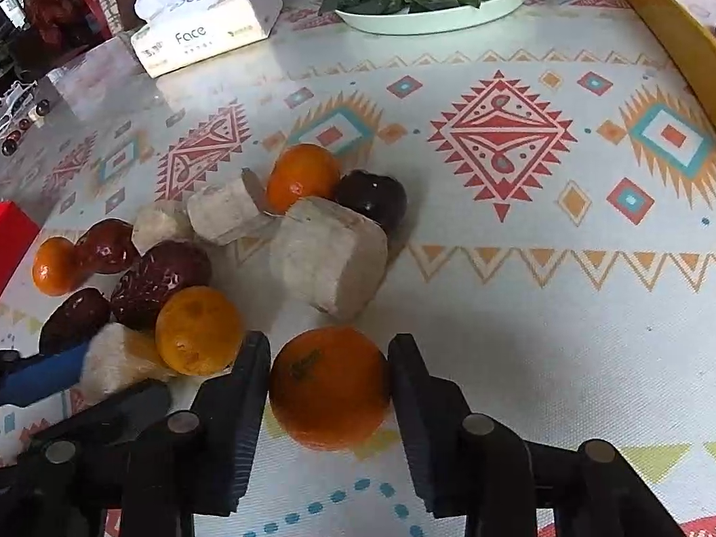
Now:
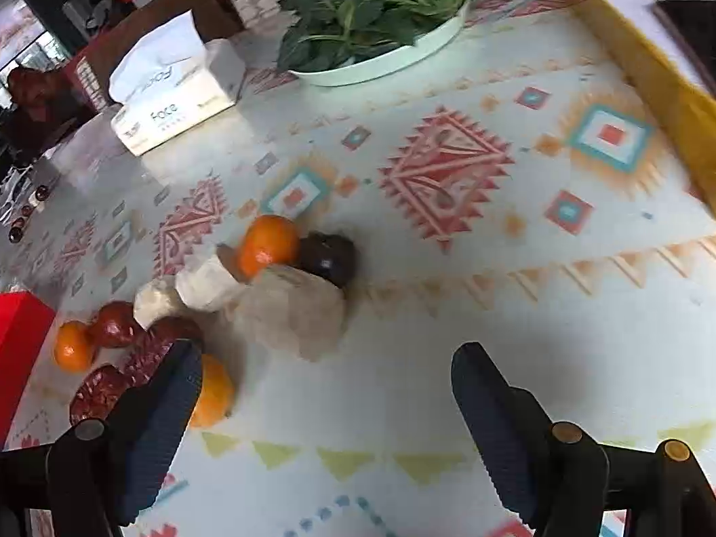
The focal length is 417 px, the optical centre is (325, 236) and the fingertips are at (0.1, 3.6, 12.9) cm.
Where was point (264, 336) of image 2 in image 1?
[289, 277]
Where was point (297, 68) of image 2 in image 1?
[344, 9]
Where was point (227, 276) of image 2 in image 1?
[250, 205]
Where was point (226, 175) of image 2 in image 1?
[251, 106]
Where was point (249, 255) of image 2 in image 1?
[279, 185]
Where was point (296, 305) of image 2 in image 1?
[338, 246]
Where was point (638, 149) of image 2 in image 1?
[697, 156]
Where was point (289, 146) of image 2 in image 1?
[327, 84]
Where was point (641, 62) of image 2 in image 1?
[707, 74]
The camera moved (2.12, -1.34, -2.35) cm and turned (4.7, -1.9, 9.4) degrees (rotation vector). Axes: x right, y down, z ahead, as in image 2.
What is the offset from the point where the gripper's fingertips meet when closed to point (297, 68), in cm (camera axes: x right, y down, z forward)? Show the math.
Match in image 1: (344, 9)
Lens distortion: large, but it has little effect on this depth
Without the rotation = (344, 9) rotated by (-4.7, 1.9, -9.4) degrees = (324, 50)
Shift in x = 324 − 297 = 27 px
Pixels from centre = 324 − 325 = -1 px
Depth = (focal length × move right − pixels from centre × move ahead) ÷ shift = (417 × 2.12 − (-1) × (-2.35)) ÷ 27 = (884.04 − 2.35) ÷ 27 = 881.69 ÷ 27 = 32.7 cm
Right of the camera ≈ -2.3 cm
Down from the camera ≈ -13.9 cm
Offset = (right, down, depth) − fingertips = (-2.3, -13.9, 32.7) − (0.1, 3.6, 12.9) = (-2.4, -17.5, 19.8) cm
Would the fingertips close on that exact spot? no
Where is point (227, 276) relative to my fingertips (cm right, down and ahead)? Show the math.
Match in image 1: (250, 205)
Lens distortion: small
Without the rotation = (250, 205) rotated by (-4.7, 1.9, -9.4) degrees = (263, 251)
Shift in x = 263 − 227 = 36 px
Pixels from centre = 263 − 325 = -62 px
Depth = (focal length × move right − pixels from centre × move ahead) ÷ shift = (417 × 2.12 − (-62) × (-2.35)) ÷ 36 = (884.04 − 145.7) ÷ 36 = 738.34 ÷ 36 = 20.5 cm
Right of the camera = (x − centre x) × depth ÷ focal length = (227 − 325) × 20.5 ÷ 417 = -4.8 cm
Down from the camera = (y − centre y) × depth ÷ focal length = (276 − 236) × 20.5 ÷ 417 = 2.0 cm
Offset = (right, down, depth) − fingertips = (-4.8, 2.0, 20.5) − (0.1, 3.6, 12.9) = (-4.9, -1.6, 7.6) cm
Would the fingertips close on that exact spot? no
